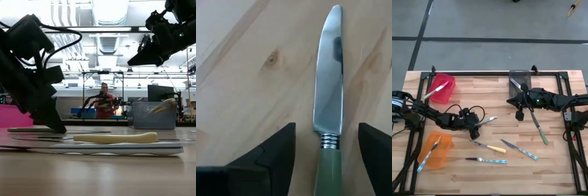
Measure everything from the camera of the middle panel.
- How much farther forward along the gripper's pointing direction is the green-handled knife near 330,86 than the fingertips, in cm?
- 1.7 cm
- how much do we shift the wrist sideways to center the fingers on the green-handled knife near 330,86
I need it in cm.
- Right by 0.2 cm
